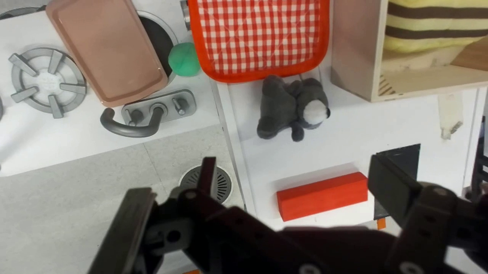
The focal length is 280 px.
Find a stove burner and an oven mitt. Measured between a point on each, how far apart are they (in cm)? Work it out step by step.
Stove burner: pixel (48, 81), depth ≈ 55.2 cm
Oven mitt: pixel (259, 36), depth ≈ 21.8 cm
Gap across the image ≈ 39.8 cm
Depth gap = 55.2 − 21.8 = 33.4 cm
Distance = √(gap across the image² + depth gap²) = √(39.8² + 33.4²) = 52.0 cm
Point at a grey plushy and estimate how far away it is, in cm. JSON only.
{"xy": [276, 104], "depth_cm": 21.9}
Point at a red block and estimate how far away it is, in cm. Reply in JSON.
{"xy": [324, 196], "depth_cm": 27.6}
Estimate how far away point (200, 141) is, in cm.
115.0
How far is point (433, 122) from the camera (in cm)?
27.8
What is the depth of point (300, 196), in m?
0.273
